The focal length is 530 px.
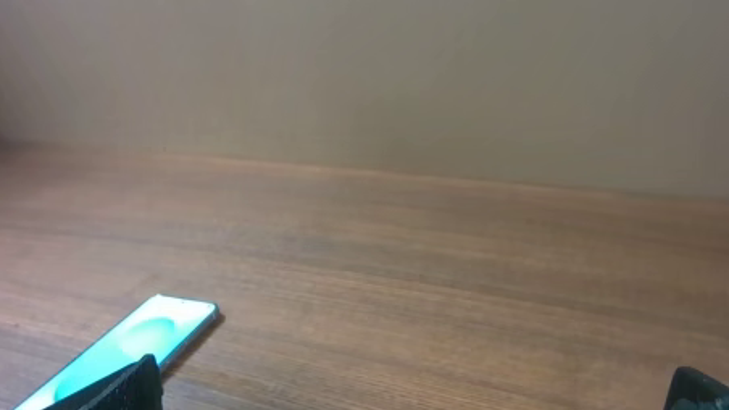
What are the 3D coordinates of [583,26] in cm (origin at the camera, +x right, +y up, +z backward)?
(22.4, 18.2, -51.3)

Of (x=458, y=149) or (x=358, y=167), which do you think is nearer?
(x=458, y=149)

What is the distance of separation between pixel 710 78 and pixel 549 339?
32.8cm

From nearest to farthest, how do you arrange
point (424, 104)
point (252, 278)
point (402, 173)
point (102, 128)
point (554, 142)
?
point (252, 278)
point (554, 142)
point (424, 104)
point (402, 173)
point (102, 128)

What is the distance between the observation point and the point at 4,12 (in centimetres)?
83.2

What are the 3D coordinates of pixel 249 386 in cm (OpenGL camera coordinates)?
(-7.6, -12.2, -36.1)

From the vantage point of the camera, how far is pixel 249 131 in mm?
746

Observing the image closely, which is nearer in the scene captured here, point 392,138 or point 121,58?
point 392,138

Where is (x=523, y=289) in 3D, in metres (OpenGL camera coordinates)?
(0.132, -0.070, -0.424)

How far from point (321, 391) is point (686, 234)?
36.9 cm

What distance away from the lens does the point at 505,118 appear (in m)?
0.588

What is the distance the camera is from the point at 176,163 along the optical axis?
0.776 metres

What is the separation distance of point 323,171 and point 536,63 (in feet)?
0.992

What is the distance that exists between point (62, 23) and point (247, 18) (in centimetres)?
32.0

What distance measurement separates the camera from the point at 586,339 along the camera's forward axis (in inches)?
14.30

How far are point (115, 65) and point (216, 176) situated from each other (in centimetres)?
24.6

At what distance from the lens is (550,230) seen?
50.7 centimetres

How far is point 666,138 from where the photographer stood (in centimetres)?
52.5

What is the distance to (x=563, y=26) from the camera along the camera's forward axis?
0.520 meters

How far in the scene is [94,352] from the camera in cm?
40.2

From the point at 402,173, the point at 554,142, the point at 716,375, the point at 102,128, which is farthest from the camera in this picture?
the point at 102,128

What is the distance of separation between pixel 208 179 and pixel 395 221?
290mm

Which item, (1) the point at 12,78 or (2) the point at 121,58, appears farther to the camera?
(1) the point at 12,78
